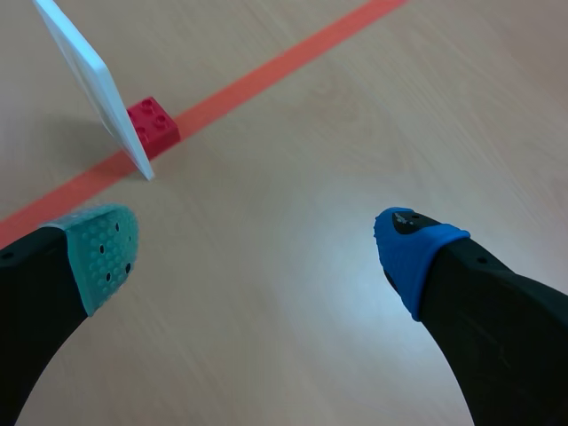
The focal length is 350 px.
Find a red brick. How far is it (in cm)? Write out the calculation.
Pixel: (153, 121)
Edges: (140, 101), (166, 149)
Apparent size = √((166 − 140)² + (149 − 101)²) = 55 px
Actual size ≈ 3.6 cm
Depth = focal length × actual size / apparent size = 350 × 3.6 / 55 = 22.9 cm
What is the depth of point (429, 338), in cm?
22.9
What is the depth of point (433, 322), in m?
0.10
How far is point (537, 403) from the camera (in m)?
0.06
